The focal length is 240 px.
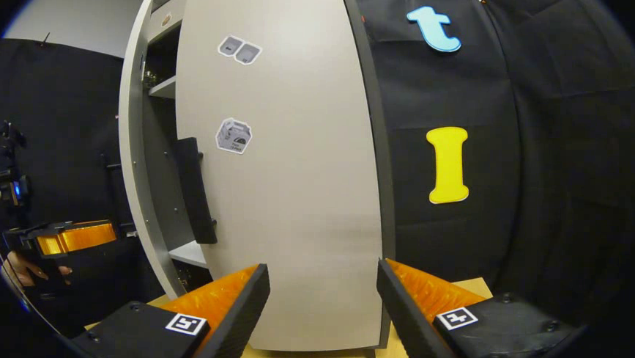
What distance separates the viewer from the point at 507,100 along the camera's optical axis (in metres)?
0.653

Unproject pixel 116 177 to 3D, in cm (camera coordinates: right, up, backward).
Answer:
(-70.1, -1.2, -59.8)

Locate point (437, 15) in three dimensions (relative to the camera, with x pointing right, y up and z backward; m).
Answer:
(0.520, 0.773, -0.661)

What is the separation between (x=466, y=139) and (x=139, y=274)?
137.4cm

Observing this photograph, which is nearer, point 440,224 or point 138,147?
point 138,147

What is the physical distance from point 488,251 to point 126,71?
1.375 metres

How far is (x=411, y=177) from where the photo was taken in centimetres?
81.2

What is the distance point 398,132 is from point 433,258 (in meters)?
0.597

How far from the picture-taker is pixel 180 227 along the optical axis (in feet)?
1.584

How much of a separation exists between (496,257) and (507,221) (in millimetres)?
189

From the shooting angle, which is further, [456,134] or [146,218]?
[456,134]

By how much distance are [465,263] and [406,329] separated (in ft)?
3.265

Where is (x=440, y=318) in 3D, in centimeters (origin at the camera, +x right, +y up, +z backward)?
(4.8, -6.4, -6.8)

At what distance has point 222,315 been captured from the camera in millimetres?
83

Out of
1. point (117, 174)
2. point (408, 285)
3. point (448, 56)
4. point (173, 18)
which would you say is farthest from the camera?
point (448, 56)

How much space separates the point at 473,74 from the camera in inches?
26.69

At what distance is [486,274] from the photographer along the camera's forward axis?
777 millimetres

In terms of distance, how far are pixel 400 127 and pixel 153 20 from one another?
90.4 centimetres

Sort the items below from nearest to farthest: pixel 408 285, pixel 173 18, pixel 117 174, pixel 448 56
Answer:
pixel 408 285, pixel 173 18, pixel 117 174, pixel 448 56

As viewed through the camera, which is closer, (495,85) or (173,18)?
(173,18)

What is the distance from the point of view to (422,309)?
0.272 feet

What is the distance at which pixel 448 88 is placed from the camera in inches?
28.29

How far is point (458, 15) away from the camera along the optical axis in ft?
2.091
